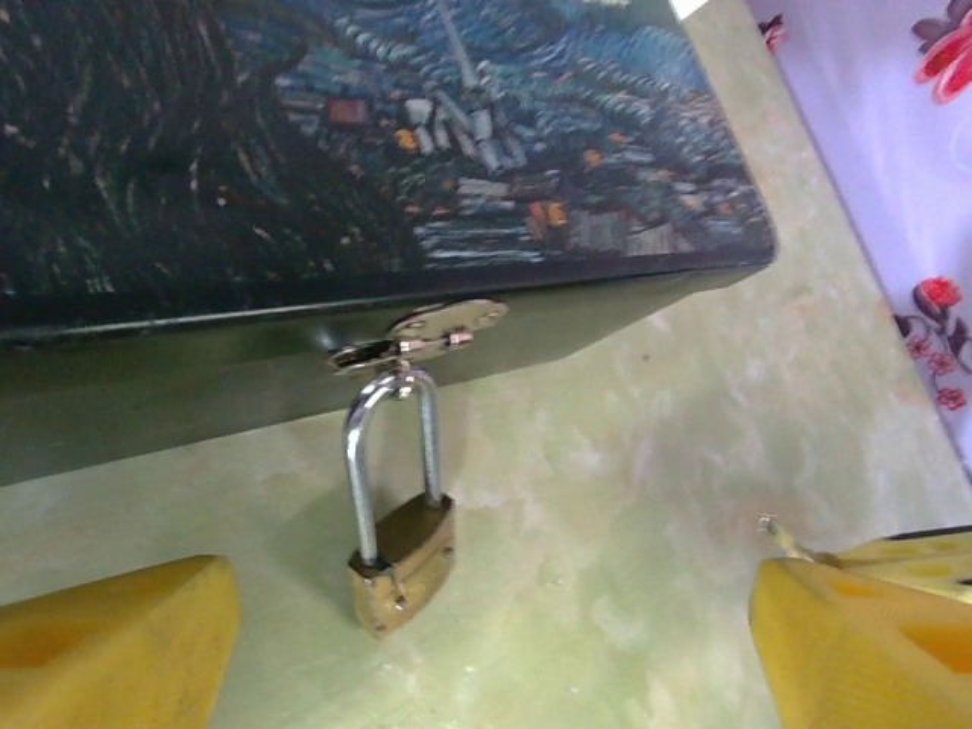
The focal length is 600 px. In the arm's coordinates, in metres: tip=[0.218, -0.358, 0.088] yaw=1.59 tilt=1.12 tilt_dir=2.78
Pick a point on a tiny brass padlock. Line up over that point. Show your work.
Tiny brass padlock: pixel (404, 555)
Going straight down, the gripper lands at: (354, 580)
Gap right in the picture ≈ 0.009 m
Gap up in the picture ≈ 0.006 m
Picture right, in the arm's axes = (cos(yaw), sin(yaw)) = (cos(1.59), sin(1.59)) = (-0.019, 1.000)
Picture up, in the arm's axes = (-sin(yaw), cos(yaw)) = (-1.000, -0.019)
Move = gap right × picture right + gap up × picture up = 0.009 × (-0.019, 1.000) + 0.006 × (-1.000, -0.019) = (-0.006, 0.009) m
New position = tip + move = (0.218, -0.358) + (-0.006, 0.009) = (0.212, -0.349) m
Distance to move = √((-0.006)² + 0.009²) = 0.011 m
Already lined up (within 0.02 m)? 0.011 < 0.02, so yes
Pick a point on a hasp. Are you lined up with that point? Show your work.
Hasp: pixel (418, 333)
Going straight down, the gripper lands at: (354, 580)
Gap right in the picture ≈ -0.019 m, ignoring height (the point only appears right of the landing spot because of the viewpoint)
Gap up in the picture ≈ 0.031 m
Picture right, in the arm's axes = (cos(yaw), sin(yaw)) = (cos(1.59), sin(1.59)) = (-0.019, 1.000)
Picture up, in the arm's axes = (-sin(yaw), cos(yaw)) = (-1.000, -0.019)
Move = gap right × picture right + gap up × picture up = -0.019 × (-0.019, 1.000) + 0.031 × (-1.000, -0.019) = (-0.031, -0.020) m
New position = tip + move = (0.218, -0.358) + (-0.031, -0.020) = (0.187, -0.378) m
Distance to move = √((-0.031)² + (-0.020)²) = 0.037 m
Lined up (within 0.02 m)? 0.037 ≥ 0.02, so no
